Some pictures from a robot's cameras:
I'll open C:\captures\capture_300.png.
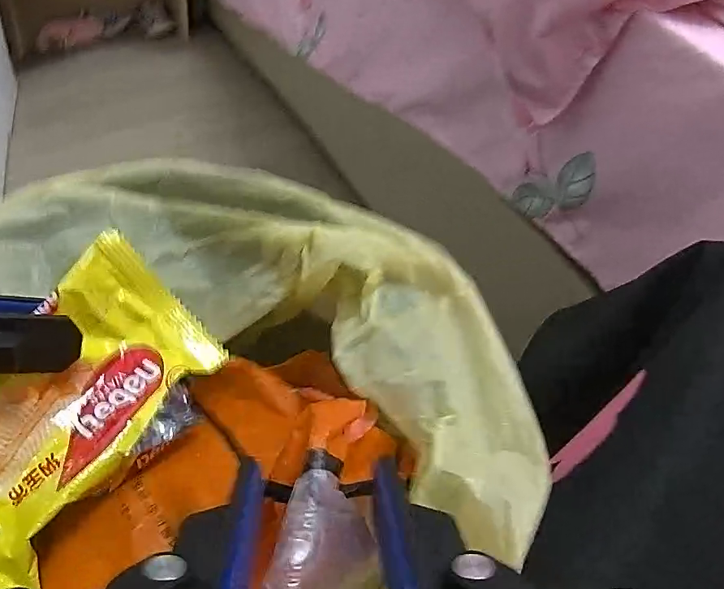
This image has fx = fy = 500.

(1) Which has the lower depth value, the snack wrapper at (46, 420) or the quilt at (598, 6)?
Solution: snack wrapper
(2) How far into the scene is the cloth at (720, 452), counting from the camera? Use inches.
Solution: 5.3
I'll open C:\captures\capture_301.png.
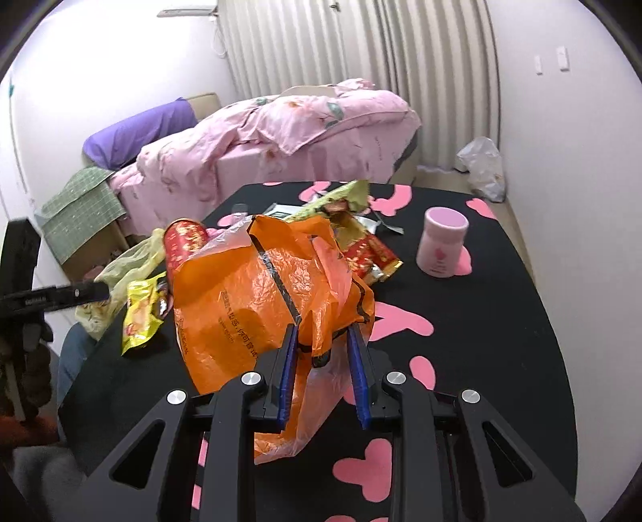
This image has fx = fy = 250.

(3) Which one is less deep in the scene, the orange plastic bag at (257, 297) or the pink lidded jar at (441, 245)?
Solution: orange plastic bag
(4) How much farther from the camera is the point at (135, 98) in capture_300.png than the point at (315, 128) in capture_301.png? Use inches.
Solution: 25.8
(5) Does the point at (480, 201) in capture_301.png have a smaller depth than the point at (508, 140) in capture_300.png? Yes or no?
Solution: yes
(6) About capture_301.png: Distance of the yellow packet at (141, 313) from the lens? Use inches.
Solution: 9.1
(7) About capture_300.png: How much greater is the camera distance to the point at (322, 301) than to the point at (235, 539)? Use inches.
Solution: 4.2
